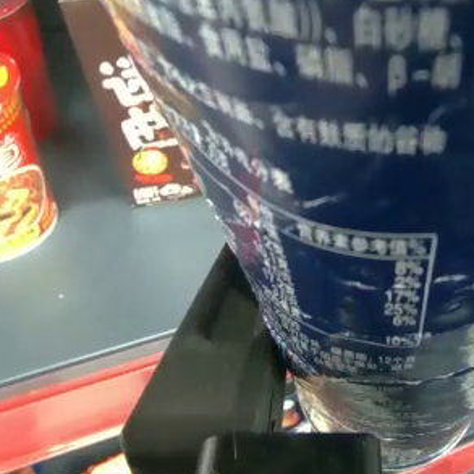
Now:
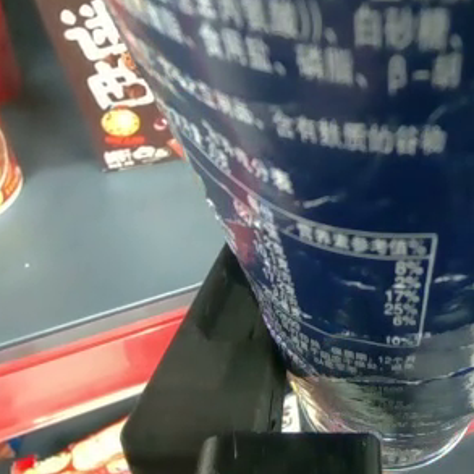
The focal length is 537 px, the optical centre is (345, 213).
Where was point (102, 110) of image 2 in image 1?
[133, 151]
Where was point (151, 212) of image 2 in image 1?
[176, 246]
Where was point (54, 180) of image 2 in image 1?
[86, 214]
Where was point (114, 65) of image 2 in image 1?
[146, 110]
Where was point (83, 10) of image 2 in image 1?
[120, 62]
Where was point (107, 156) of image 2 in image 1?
[136, 192]
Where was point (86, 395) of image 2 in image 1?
[112, 421]
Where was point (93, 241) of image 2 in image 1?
[122, 274]
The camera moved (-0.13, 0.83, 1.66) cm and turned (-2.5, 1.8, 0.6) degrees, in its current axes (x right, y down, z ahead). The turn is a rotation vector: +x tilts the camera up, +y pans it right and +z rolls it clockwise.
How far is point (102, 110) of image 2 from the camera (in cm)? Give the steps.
In image 1: (133, 151)
Lens distortion: small
With the camera's turn undone = (133, 151) rotated by (2.5, -1.8, -0.6) degrees = (111, 129)
Shift in y = 129 - 110 = 19 px
Pixels from centre = 129 - 213 = -84 px
Depth = (focal length × move down - pixels from centre × move ahead) / shift = (537 × 0.83 - (-84) × 1.66) / 19 = (445.71 - (-139.44)) / 19 = 585.15 / 19 = 30.8 cm
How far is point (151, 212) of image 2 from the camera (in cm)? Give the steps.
In image 1: (176, 246)
Lens distortion: small
With the camera's turn undone = (176, 246) rotated by (2.5, -1.8, -0.6) degrees = (158, 225)
Shift in y = 225 - 212 = 13 px
Pixels from centre = 225 - 213 = 12 px
Depth = (focal length × move down - pixels from centre × move ahead) / shift = (537 × 0.83 - 12 × 1.66) / 13 = (445.71 - 19.92) / 13 = 425.79 / 13 = 32.8 cm
